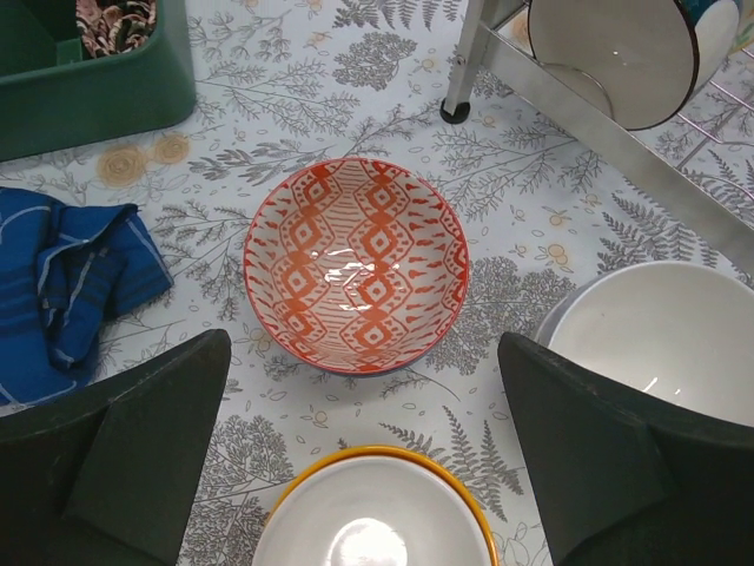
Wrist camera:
**Is the red-white patterned bowl near 357,252's width under 20 cm?**
yes

**Estimate how far the orange-rimmed bowl near 375,506 lies from the white bowl near 663,327 in the physical scene.**
about 19.3 cm

**I want to know how far the white bowl near 663,327 is from the camera.**
about 26.0 cm

